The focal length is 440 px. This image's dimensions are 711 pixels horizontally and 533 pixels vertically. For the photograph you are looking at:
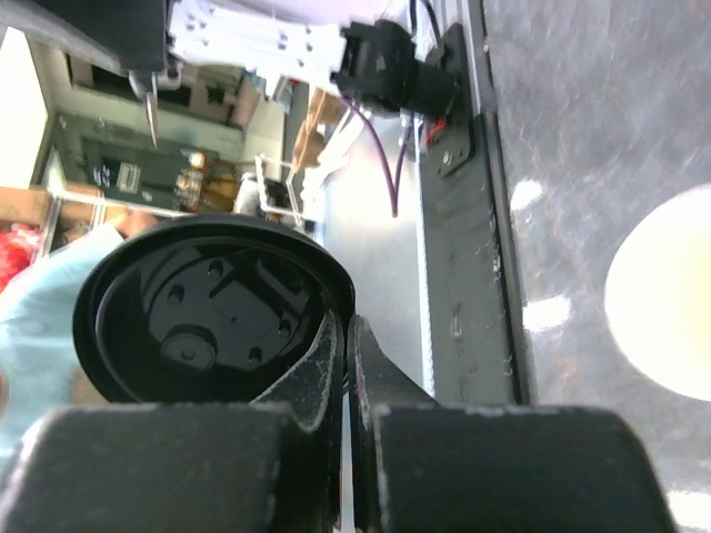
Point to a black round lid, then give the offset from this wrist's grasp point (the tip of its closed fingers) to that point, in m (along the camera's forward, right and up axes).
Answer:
[206,311], offset (0.000, -0.049, 0.006)

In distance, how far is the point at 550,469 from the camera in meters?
0.032

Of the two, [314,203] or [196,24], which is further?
[314,203]

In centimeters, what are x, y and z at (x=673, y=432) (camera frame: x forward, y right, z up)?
(26.5, 19.8, -10.2)

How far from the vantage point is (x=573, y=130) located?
366 millimetres

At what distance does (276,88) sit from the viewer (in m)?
1.415

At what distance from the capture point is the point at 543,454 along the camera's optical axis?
33mm

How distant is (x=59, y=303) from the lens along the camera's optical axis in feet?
2.725

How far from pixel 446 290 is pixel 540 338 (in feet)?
0.454

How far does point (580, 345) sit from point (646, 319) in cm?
13.9

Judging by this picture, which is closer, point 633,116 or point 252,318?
point 252,318

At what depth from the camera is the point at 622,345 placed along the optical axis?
8.23 inches

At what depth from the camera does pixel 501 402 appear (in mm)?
393

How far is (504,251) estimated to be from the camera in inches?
16.54

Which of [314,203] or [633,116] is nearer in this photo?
[633,116]

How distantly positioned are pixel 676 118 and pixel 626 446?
34.4 centimetres

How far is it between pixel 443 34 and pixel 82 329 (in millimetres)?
566

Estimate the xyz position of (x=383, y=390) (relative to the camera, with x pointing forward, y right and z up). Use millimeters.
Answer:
(85, 6, -24)
